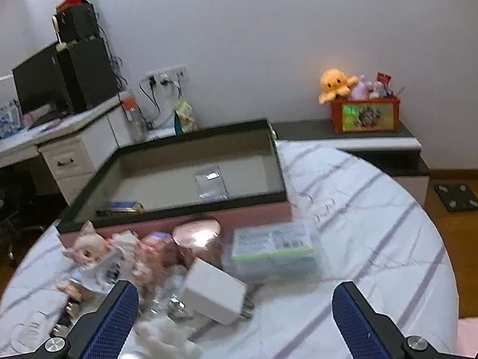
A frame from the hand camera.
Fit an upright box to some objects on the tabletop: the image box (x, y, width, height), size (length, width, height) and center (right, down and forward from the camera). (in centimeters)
1. white box: [179, 258, 68, 67], [4.2, 3.7, 3.9], [-1.8, 9.4, 22.2] cm

